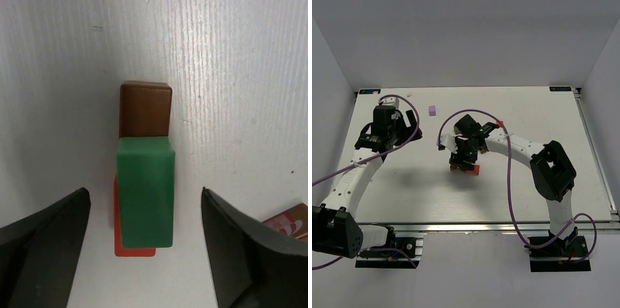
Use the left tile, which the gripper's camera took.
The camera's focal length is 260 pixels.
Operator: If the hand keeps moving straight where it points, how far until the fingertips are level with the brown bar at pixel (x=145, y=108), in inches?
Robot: 1.5 inches
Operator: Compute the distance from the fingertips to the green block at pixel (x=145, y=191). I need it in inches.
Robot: 0.5 inches
